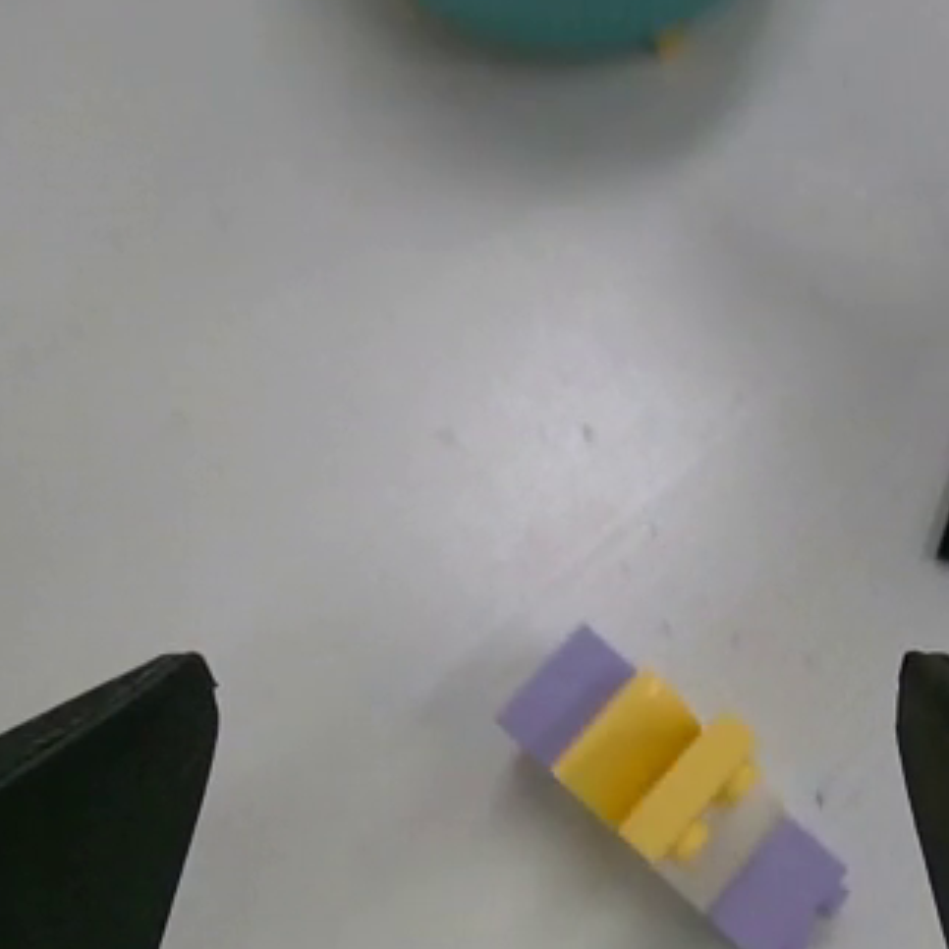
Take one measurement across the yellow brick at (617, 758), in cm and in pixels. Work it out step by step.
Physical span ~ 3.1 cm
Edge pixels: (581, 800), (675, 694)
Span in pixels = sqrt((675 - 581)**2 + (800 - 694)**2) = 142 px
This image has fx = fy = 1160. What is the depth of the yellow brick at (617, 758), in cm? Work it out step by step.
Distance = focal length * physical span / span in pixels = 1160 * 3.1 / 142 = 25.3 cm
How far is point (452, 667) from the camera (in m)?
0.322
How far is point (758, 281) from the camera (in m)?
0.351
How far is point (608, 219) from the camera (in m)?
0.357
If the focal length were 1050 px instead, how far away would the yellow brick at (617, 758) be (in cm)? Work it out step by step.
Distance = focal length * physical span / span in pixels = 1050 * 3.1 / 142 = 22.9 cm
